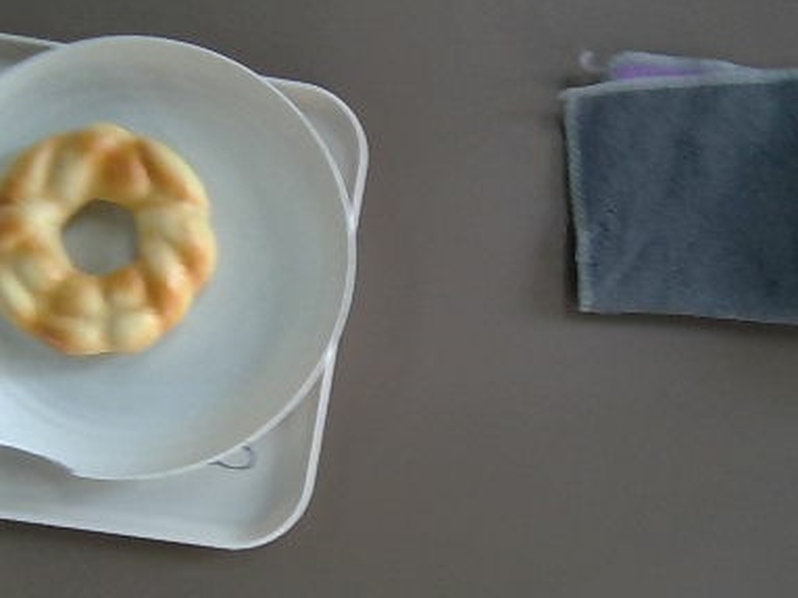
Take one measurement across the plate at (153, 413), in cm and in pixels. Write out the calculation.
Real size ≈ 19.6 cm
Opposite edges: (126, 38), (126, 478)
Size in pixels = 478 - 38 = 440 px
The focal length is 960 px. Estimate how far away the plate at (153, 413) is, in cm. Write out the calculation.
Distance = focal length × real size / size in pixels = 960 × 19.6 / 440 = 42.8 cm
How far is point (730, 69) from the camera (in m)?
0.468
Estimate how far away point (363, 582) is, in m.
0.459
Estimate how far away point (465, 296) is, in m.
0.465
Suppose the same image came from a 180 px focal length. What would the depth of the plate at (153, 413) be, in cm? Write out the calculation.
Distance = focal length × real size / size in pixels = 180 × 19.6 / 440 = 8.0 cm
